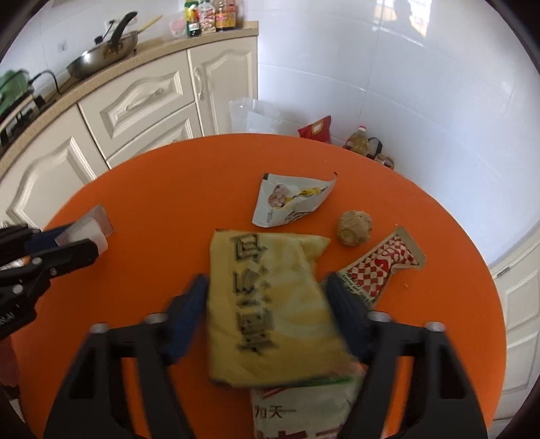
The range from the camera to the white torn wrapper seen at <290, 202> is 5.5 inches.
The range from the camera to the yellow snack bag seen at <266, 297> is 3.9 inches.
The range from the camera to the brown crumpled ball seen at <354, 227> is 5.1 inches.
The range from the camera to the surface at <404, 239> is 5.1 inches.
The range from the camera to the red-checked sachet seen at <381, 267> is 4.6 inches.
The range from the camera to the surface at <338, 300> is 3.5 inches.
